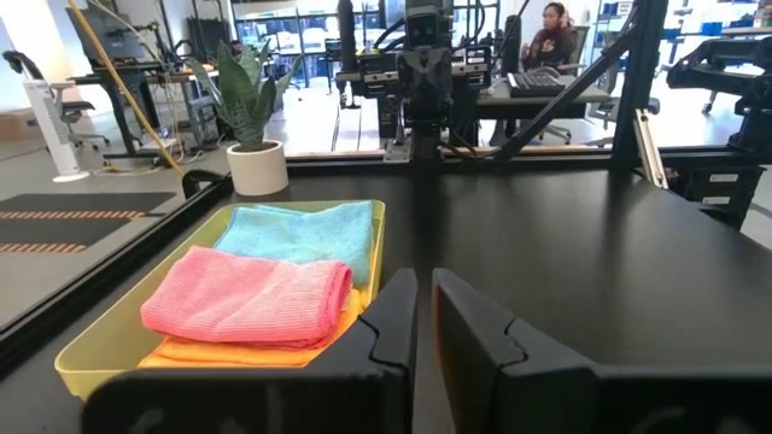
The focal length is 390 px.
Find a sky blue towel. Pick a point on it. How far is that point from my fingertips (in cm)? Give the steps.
Where the fingertips would meet: at (425, 289), depth ≈ 11.0 cm
Sky blue towel: at (272, 233), depth ≈ 40.1 cm
Forward = object depth − fingertip depth = 40.1 − 11.0 = 29.1 cm
Right of the fingertips ≈ -13.0 cm
Down from the fingertips ≈ -0.6 cm
Distance = √(forward² + right² + down²) = √(29.1² + (-13.0)² + (-0.6)²) = 31.9 cm
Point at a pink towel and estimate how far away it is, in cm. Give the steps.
Location: (229, 299)
Edges: (157, 289), (341, 309)
Size in the image = √((341 − 157)² + (309 − 289)²) = 185 px
Real size ≈ 14.1 cm
Distance = focal length × real size / size in the image = 390 × 14.1 / 185 = 29.7 cm
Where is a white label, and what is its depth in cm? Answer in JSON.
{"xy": [725, 176], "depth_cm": 69.5}
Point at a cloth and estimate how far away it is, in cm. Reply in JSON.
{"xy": [181, 353], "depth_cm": 28.8}
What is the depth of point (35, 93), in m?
3.548
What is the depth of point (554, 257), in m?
0.423
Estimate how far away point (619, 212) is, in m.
0.510
